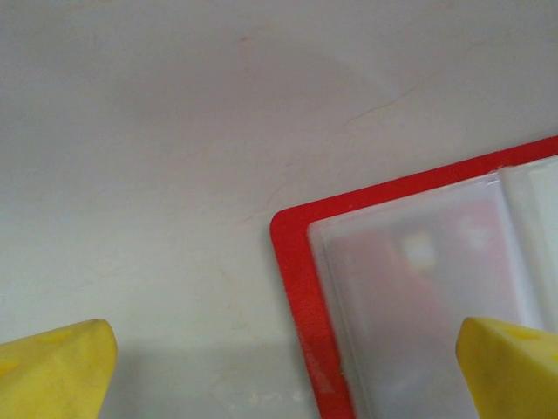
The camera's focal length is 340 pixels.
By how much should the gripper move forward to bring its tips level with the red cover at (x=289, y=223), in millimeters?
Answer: 32 millimeters ahead.
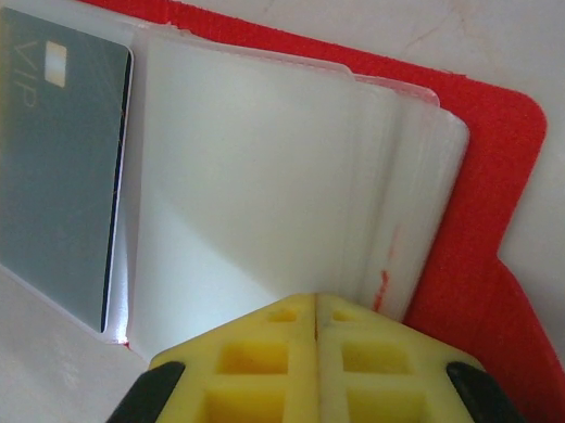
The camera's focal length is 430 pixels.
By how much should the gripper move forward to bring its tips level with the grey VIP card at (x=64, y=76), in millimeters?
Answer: 46 millimeters ahead.
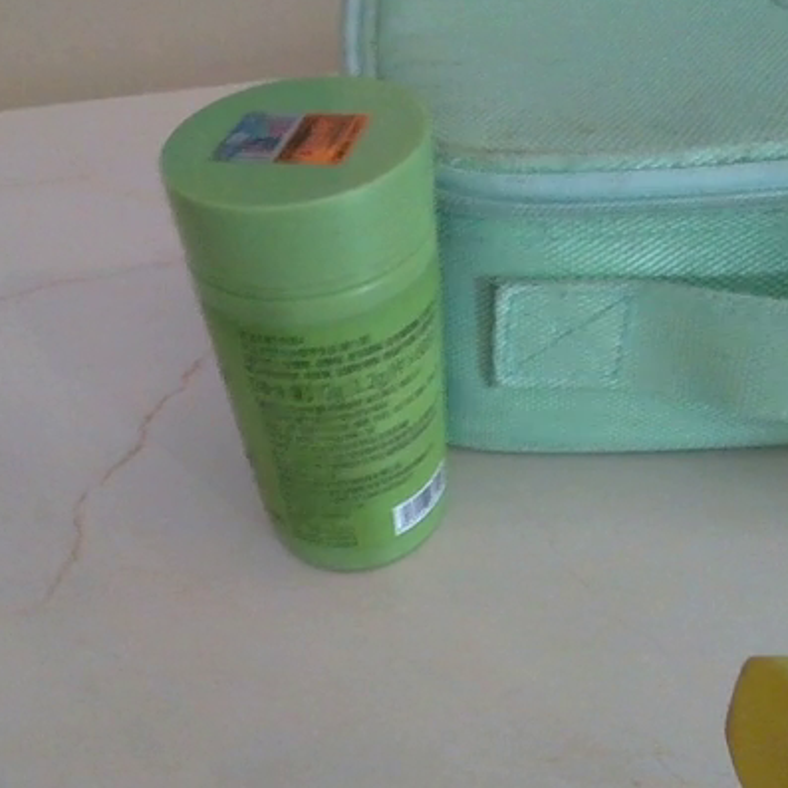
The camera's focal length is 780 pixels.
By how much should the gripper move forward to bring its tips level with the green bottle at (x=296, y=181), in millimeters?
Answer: 66 millimeters ahead.
